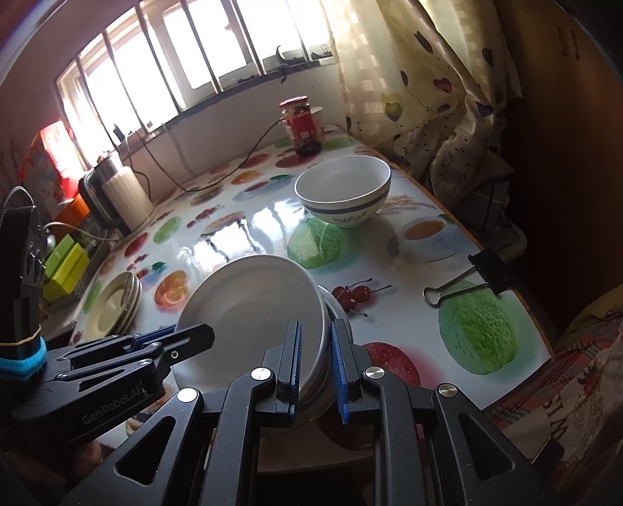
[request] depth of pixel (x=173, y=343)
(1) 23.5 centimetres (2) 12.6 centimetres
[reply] (2) 12.6 centimetres
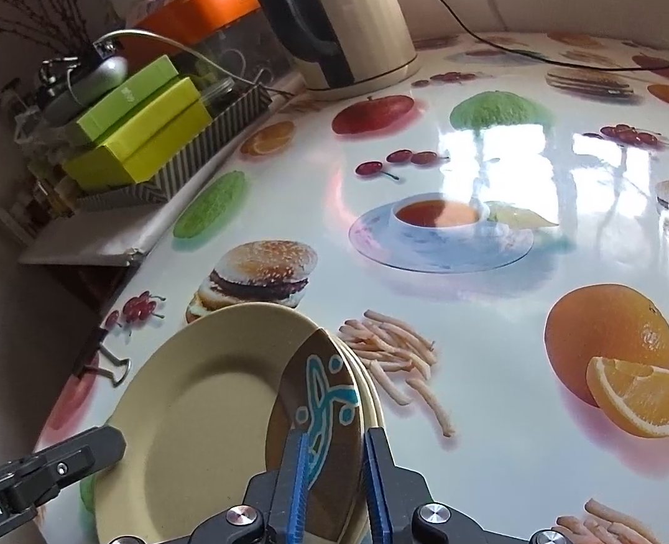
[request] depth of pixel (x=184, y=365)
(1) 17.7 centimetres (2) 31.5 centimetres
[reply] (1) 17.7 centimetres
